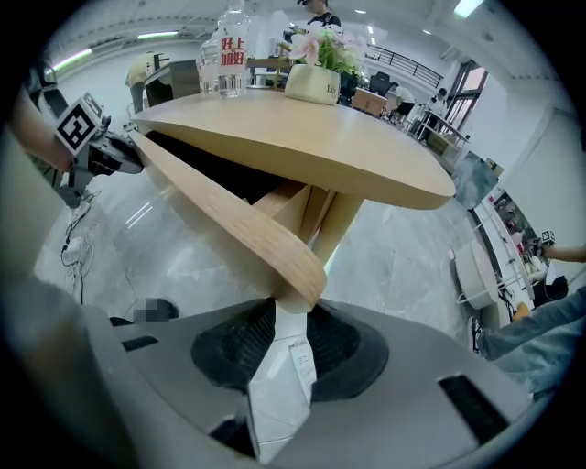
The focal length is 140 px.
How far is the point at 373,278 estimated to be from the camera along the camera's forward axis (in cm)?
50.8

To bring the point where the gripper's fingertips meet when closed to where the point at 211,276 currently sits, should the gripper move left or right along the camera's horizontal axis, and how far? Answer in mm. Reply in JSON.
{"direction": "left", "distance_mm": 277}

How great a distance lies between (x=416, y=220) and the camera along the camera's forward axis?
79.3 cm

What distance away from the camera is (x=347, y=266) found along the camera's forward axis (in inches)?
20.68

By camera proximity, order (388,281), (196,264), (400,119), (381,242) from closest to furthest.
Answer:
(196,264)
(388,281)
(381,242)
(400,119)

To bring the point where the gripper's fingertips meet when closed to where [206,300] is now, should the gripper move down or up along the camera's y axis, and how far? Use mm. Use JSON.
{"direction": "down", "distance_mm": 172}

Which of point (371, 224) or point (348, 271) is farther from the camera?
point (371, 224)

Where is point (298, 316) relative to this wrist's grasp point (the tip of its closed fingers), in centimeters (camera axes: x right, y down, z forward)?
(2.3, 21.6, 29.1)

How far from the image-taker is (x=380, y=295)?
0.467 meters

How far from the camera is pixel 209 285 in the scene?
409 mm

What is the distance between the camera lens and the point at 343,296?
1.491 feet

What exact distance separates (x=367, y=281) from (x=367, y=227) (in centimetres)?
29.2

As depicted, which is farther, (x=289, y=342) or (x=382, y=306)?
(x=382, y=306)

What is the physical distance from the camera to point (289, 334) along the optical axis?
362 mm

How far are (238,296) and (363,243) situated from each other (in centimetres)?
56.0

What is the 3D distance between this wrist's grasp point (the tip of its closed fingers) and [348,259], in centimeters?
50.0

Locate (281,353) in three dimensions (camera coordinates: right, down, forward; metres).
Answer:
(-0.034, 0.355, 0.327)

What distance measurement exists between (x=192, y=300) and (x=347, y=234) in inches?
26.42

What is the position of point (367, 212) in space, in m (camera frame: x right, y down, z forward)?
(0.429, -0.112, 0.738)

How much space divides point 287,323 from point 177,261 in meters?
0.459

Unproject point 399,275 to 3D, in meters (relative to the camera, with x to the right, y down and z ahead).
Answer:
(0.488, 0.201, 0.528)

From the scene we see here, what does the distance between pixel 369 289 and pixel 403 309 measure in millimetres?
188

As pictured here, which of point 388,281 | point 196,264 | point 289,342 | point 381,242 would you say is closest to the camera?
point 289,342

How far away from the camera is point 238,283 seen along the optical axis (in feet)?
1.416

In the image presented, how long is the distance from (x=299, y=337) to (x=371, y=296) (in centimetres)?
30.6

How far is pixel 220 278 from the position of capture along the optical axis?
1.404 ft

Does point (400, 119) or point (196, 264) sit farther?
point (400, 119)
